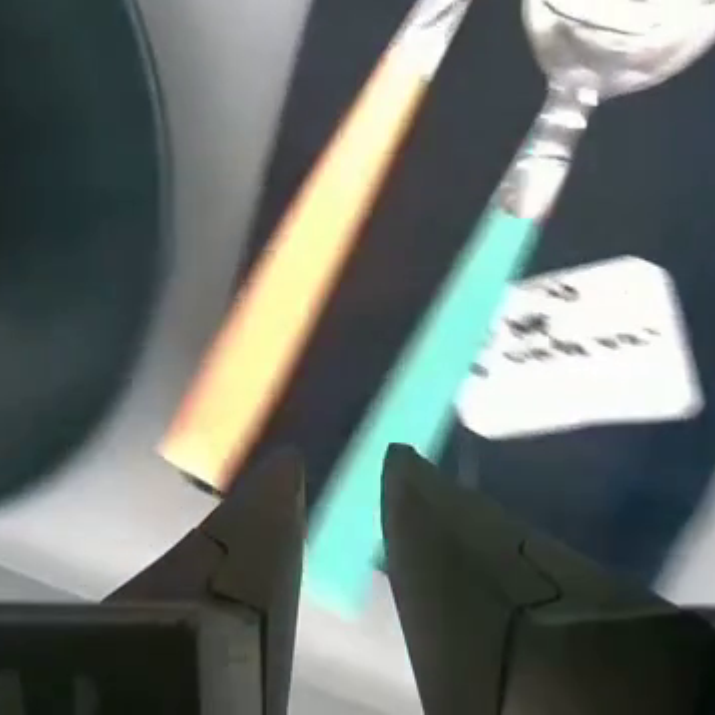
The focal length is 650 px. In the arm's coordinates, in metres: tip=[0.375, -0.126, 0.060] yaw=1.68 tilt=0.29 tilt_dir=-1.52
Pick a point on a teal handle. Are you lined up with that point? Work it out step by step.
Teal handle: at (437, 375)
Going straight down, the gripper lands at: (387, 362)
Gap right in the image ~ 0.012 m
Gap up in the image ~ -0.001 m
Image right, in the arm's axes = (cos(yaw), sin(yaw)) = (cos(1.68), sin(1.68)) = (-0.109, 0.994)
Image up, in the arm's axes = (-sin(yaw), cos(yaw)) = (-0.994, -0.109)
Move = gap right * image right + gap up * image up = 0.012 * (-0.109, 0.994) + (-0.001) * (-0.994, -0.109) = (0.000, 0.012) m
Goal = tip + move = (0.375, -0.126) + (0.000, 0.012) = (0.375, -0.114) m
Distance to move = sqrt(0.000**2 + 0.012**2) = 0.012 m
Lined up (within 0.02 m)? 0.012 < 0.02, so yes
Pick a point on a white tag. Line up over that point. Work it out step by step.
White tag: at (577, 351)
Going straight down, the gripper lands at: (387, 362)
Gap right in the image ~ 0.043 m
Gap up in the image ~ 0.006 m
Image right, in the arm's axes = (cos(yaw), sin(yaw)) = (cos(1.68), sin(1.68)) = (-0.109, 0.994)
Image up, in the arm's axes = (-sin(yaw), cos(yaw)) = (-0.994, -0.109)
Move = gap right * image right + gap up * image up = 0.043 * (-0.109, 0.994) + 0.006 * (-0.994, -0.109) = (-0.011, 0.042) m
Goal = tip + move = (0.375, -0.126) + (-0.011, 0.042) = (0.364, -0.084) m
Distance to move = sqrt((-0.011)**2 + 0.042**2) = 0.043 m
Lined up already (within 0.02 m)? 0.043 >= 0.02, so no
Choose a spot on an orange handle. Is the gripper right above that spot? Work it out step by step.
Orange handle: at (287, 295)
Going straight down, the gripper lands at: (387, 362)
Gap right in the image ~ -0.026 m
Gap up in the image ~ 0.015 m
Image right, in the arm's axes = (cos(yaw), sin(yaw)) = (cos(1.68), sin(1.68)) = (-0.109, 0.994)
Image up, in the arm's axes = (-sin(yaw), cos(yaw)) = (-0.994, -0.109)
Move = gap right * image right + gap up * image up = -0.026 * (-0.109, 0.994) + 0.015 * (-0.994, -0.109) = (-0.012, -0.027) m
Goal = tip + move = (0.375, -0.126) + (-0.012, -0.027) = (0.363, -0.153) m
Distance to move = sqrt((-0.012)**2 + (-0.027)**2) = 0.030 m
Lined up (within 0.02 m)? 0.030 >= 0.02, so no
